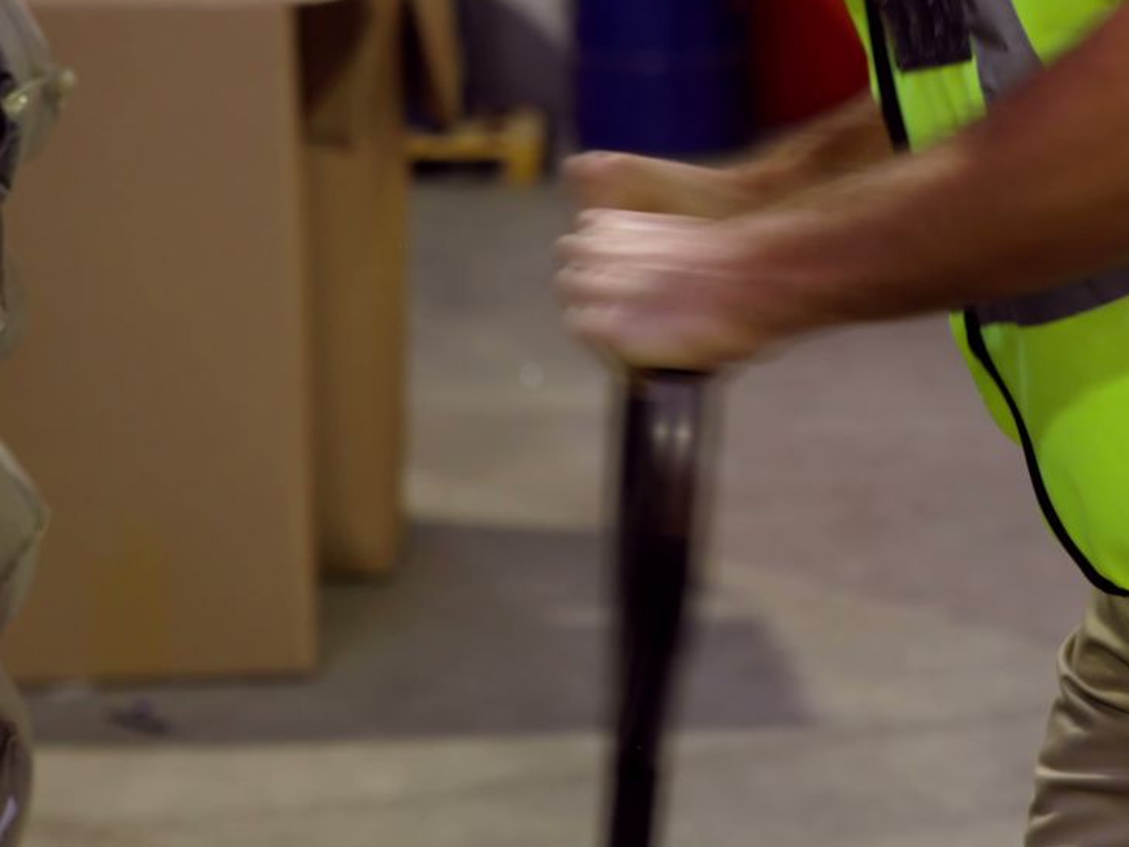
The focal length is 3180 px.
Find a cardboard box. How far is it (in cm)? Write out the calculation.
Location: (165, 351)
Edges: (160, 674), (171, 10)
Apparent size = √((171 - 160)² + (674 - 10)²) = 664 px
Actual size ≈ 85.0 cm
Depth = focal length · actual size / apparent size = 3180 · 85.0 / 664 = 407.1 cm
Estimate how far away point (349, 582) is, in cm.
470.2
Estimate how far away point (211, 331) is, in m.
4.07
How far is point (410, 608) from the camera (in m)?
4.60
